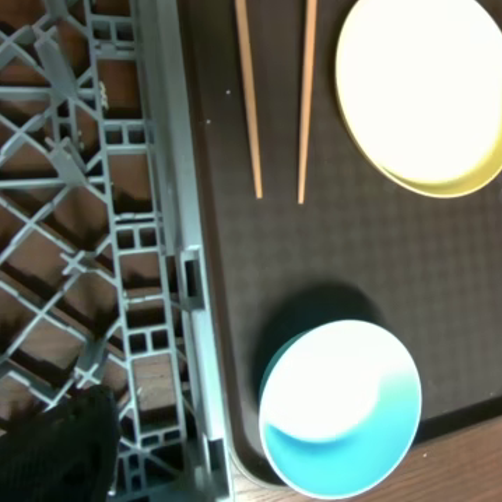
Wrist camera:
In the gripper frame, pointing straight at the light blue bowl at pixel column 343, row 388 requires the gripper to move down.
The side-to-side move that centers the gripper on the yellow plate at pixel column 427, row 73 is 96 mm right.
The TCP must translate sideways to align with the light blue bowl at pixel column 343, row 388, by 21 mm right.
